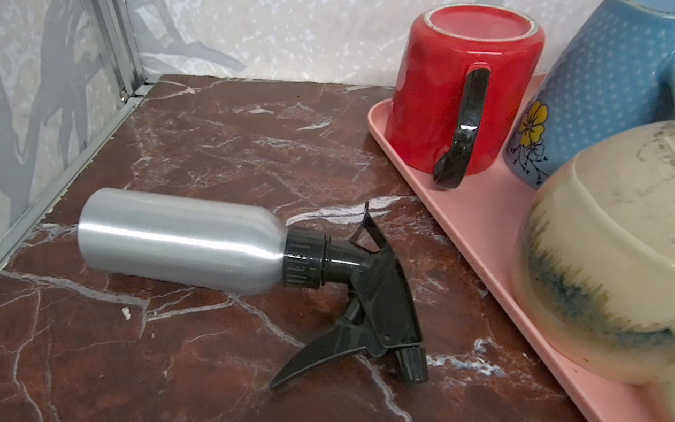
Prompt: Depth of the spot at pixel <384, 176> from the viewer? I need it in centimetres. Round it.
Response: 30 cm

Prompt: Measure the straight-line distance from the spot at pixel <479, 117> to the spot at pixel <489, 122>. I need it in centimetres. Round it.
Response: 4 cm

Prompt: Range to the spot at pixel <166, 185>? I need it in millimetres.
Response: 267 mm

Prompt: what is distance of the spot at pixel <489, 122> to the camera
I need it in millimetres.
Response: 279 mm

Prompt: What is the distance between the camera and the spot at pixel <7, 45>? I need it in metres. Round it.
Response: 0.27 m

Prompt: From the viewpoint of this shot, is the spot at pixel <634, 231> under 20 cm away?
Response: yes

